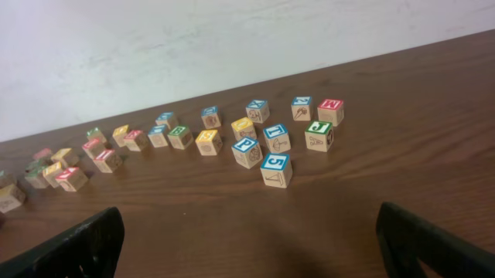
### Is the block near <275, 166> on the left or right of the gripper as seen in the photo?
Aligning the TCP with the block near <275, 166> requires a shift to the right.

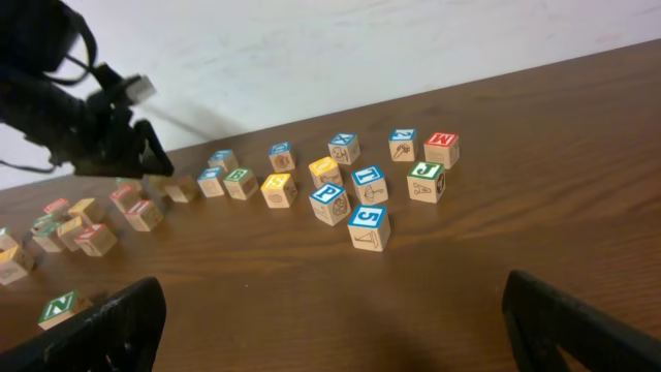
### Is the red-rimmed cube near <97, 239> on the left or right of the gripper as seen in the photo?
Aligning the TCP with the red-rimmed cube near <97, 239> requires a shift to the left.

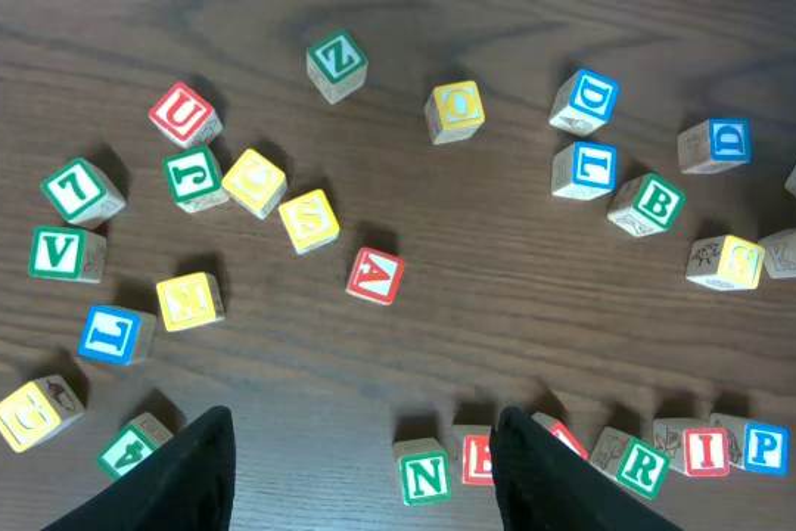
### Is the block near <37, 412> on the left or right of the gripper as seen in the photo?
Aligning the TCP with the block near <37, 412> requires a shift to the left.

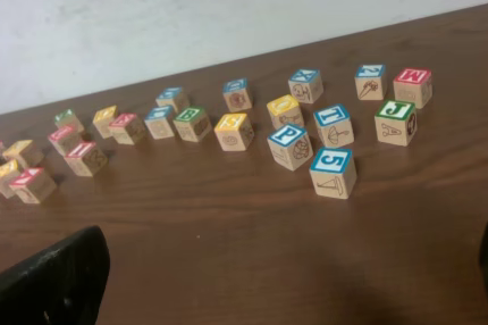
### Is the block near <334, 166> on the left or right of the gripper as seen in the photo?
Aligning the TCP with the block near <334, 166> requires a shift to the right.

